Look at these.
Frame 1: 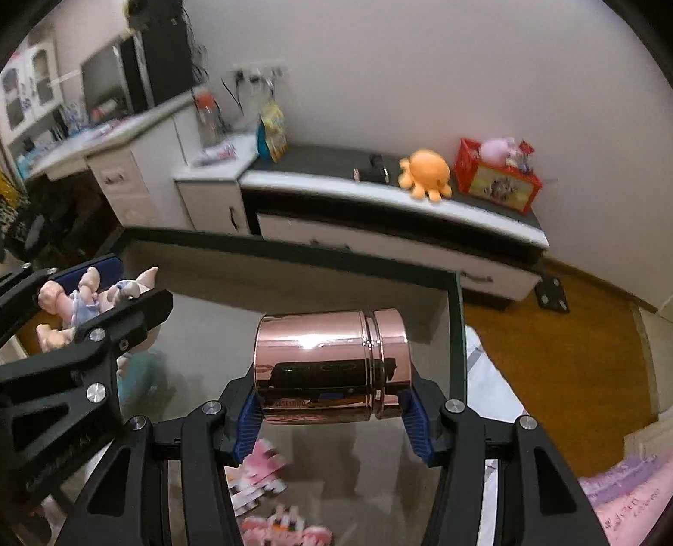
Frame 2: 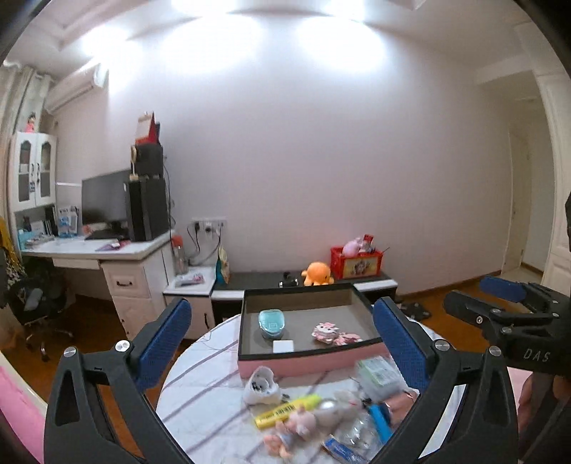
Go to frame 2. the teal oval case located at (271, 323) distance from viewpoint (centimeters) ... 42.3
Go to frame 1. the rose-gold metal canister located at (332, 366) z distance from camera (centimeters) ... 8.3
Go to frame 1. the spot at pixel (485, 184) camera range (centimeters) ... 83.3
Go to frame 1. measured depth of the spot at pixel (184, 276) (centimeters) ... 20.5
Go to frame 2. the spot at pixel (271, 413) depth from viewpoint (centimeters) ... 23.4
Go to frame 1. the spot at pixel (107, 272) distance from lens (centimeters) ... 10.8
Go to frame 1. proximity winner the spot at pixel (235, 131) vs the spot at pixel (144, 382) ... spot at pixel (144, 382)
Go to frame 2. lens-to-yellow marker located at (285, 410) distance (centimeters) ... 23.9
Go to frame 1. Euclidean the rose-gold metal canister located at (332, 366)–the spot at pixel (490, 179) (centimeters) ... 99.4
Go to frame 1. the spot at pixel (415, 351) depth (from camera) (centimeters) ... 17.7
